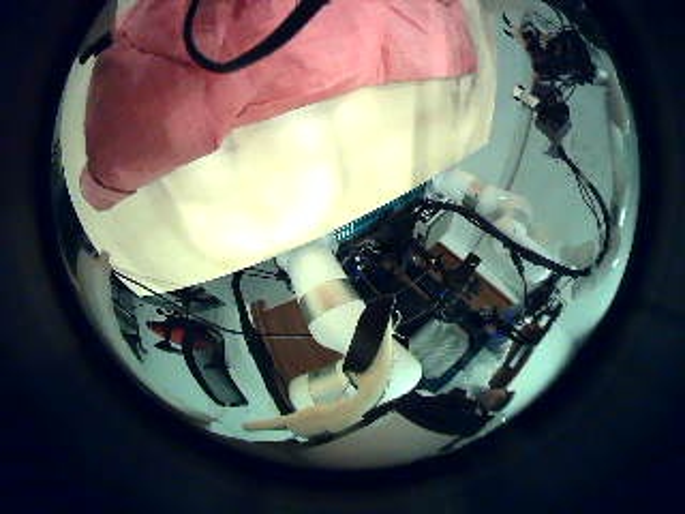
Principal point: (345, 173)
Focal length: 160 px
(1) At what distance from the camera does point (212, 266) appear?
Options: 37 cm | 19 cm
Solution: 19 cm
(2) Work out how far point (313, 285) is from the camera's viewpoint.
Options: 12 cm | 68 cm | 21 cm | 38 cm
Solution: 21 cm
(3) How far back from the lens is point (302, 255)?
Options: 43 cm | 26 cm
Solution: 26 cm
